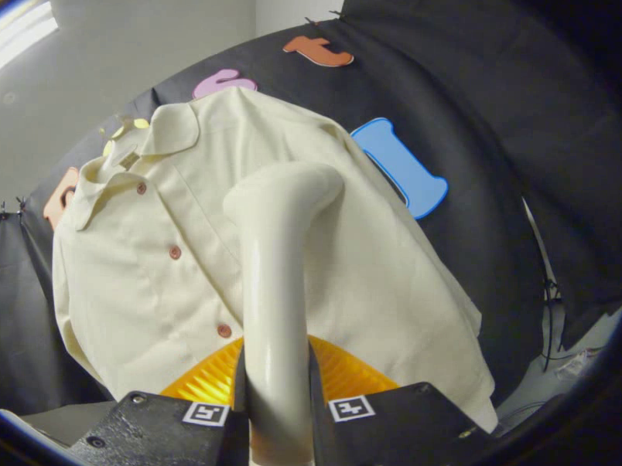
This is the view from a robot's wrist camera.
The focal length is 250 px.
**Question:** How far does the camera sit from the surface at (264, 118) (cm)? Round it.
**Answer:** approximately 27 cm

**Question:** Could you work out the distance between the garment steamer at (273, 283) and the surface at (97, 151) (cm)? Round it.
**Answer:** approximately 93 cm

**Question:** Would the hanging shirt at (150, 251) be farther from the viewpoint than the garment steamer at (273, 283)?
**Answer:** yep

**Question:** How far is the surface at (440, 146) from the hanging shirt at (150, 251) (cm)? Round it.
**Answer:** approximately 72 cm

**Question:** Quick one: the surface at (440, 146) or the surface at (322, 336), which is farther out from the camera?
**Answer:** the surface at (440, 146)

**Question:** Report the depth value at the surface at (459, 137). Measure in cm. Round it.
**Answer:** approximately 61 cm

